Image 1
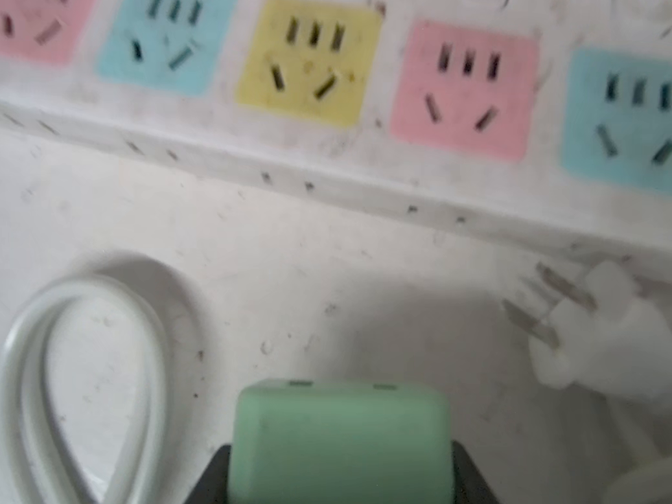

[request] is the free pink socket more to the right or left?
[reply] right
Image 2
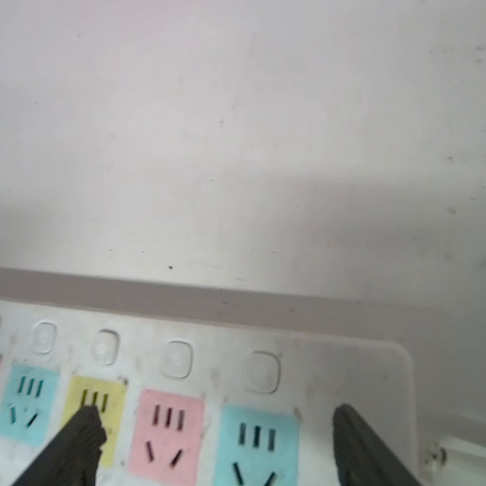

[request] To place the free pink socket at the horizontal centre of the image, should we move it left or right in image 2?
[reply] right
